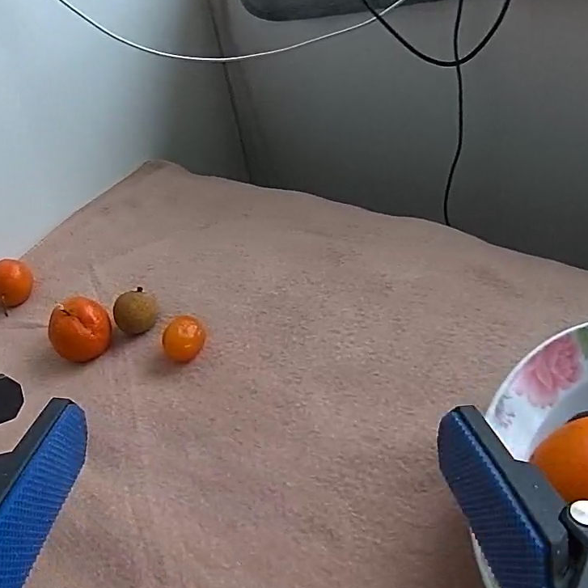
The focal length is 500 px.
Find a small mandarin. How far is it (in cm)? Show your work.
Pixel: (184, 338)
Edge pixels: (184, 315), (184, 364)
Size in pixels = 364 - 315 = 49 px
Real size ≈ 2.8 cm
Depth = focal length × real size / size in pixels = 500 × 2.8 / 49 = 28.6 cm
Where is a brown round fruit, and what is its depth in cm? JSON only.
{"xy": [136, 311], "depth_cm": 30.3}
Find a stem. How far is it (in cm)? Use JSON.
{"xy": [7, 310], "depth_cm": 35.5}
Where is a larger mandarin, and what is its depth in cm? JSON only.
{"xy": [79, 330], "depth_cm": 29.0}
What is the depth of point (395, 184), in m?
0.492
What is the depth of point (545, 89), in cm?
33.8
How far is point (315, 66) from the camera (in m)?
0.467
